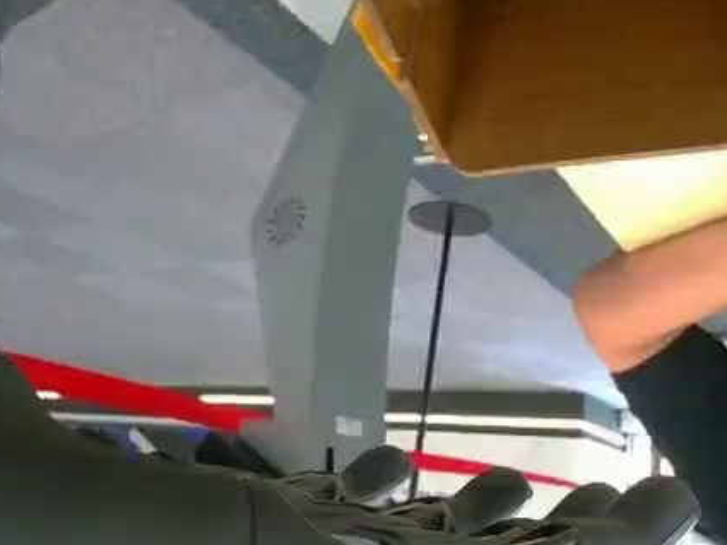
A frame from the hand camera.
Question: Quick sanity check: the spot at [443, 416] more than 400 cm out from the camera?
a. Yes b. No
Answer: a.

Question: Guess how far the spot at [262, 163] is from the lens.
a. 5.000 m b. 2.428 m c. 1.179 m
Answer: b.

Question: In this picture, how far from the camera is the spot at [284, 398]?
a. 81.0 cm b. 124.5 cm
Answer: b.

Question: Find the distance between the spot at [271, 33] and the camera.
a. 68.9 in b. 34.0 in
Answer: a.

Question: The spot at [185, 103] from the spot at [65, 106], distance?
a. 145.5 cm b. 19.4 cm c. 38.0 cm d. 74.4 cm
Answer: c.

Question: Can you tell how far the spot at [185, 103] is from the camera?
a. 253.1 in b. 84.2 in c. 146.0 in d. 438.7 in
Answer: b.

